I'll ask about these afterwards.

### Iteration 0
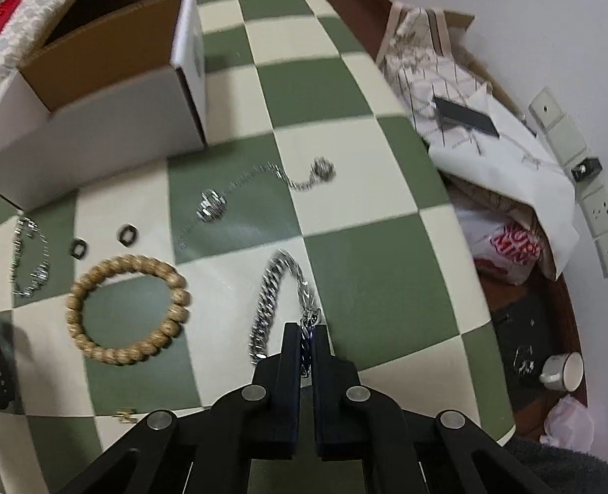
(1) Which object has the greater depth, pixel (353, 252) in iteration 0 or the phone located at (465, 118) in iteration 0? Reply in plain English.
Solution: Ranking pixel (353, 252) in iteration 0 and the phone located at (465, 118) in iteration 0 by depth, the farther comes out as the phone located at (465, 118) in iteration 0.
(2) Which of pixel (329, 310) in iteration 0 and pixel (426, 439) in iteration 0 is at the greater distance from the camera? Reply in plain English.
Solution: Measured from the camera, the farther of pixel (329, 310) in iteration 0 and pixel (426, 439) in iteration 0 is pixel (329, 310) in iteration 0.

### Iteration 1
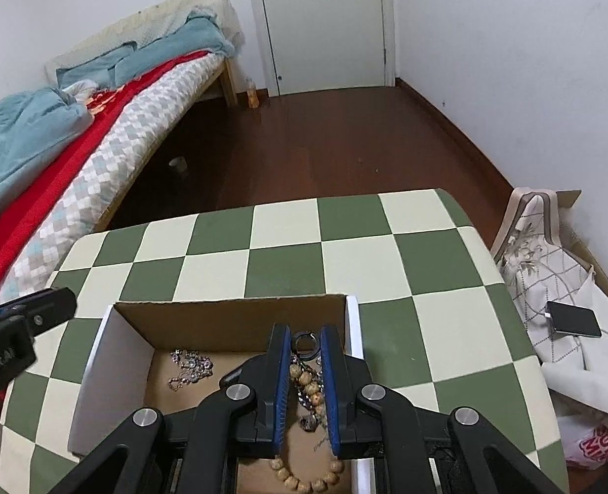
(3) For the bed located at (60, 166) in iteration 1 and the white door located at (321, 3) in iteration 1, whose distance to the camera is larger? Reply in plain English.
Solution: Between the bed located at (60, 166) in iteration 1 and the white door located at (321, 3) in iteration 1, the object deeper in the scene is the white door.
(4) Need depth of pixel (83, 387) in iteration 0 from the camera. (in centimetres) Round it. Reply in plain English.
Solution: The camera's distance to pixel (83, 387) in iteration 0 comes out to 14 cm.
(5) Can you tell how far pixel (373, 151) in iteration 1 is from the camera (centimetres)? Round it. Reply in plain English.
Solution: Looking through the camera, pixel (373, 151) in iteration 1 is about 134 cm away.
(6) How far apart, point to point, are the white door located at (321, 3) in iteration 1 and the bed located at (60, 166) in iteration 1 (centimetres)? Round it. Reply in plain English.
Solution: The 3D distance between the white door located at (321, 3) in iteration 1 and the bed located at (60, 166) in iteration 1 comes to 190 cm.
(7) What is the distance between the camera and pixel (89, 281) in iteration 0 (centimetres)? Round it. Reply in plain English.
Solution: From where the picture was taken, pixel (89, 281) in iteration 0 is about 16 cm away.
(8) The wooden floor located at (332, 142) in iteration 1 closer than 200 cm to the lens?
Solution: Yes.
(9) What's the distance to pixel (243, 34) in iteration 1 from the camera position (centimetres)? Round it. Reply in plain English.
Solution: From where the picture was taken, pixel (243, 34) in iteration 1 is about 169 cm away.
